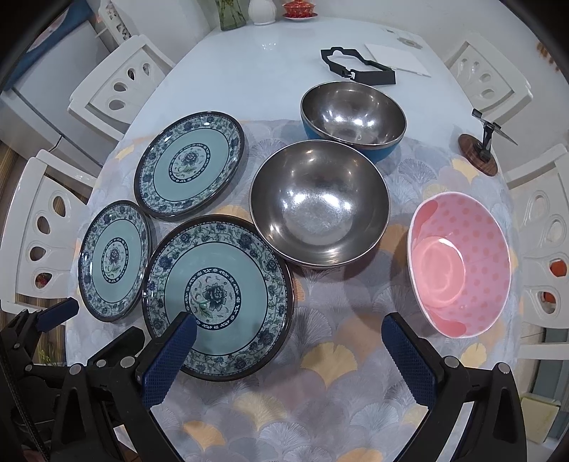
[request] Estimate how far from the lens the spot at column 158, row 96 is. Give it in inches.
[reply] about 15.0 inches
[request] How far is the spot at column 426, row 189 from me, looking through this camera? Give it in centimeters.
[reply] about 24.9 centimeters
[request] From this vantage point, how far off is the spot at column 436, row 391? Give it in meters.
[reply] about 0.054 meters
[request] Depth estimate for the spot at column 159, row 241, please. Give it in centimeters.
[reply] about 25.6 centimeters
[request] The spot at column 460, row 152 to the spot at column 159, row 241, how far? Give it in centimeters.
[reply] about 50.1 centimeters
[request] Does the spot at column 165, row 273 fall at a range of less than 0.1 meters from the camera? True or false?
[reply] false
